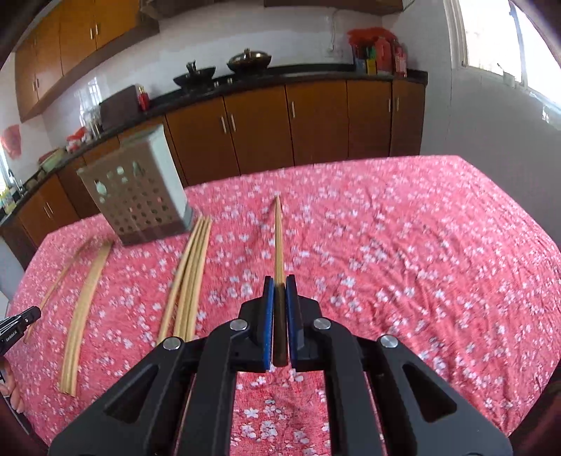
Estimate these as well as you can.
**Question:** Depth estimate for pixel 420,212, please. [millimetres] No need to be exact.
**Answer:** 264

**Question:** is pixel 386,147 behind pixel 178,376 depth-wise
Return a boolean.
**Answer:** true

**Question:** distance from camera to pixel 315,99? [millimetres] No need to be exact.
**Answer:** 1202

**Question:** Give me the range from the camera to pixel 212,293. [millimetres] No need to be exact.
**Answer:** 209

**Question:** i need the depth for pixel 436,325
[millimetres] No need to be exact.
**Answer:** 143

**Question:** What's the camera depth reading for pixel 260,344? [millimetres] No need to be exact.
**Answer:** 65

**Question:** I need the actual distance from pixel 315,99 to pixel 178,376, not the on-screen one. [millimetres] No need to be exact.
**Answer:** 1467

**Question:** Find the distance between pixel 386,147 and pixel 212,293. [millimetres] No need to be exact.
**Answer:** 1737

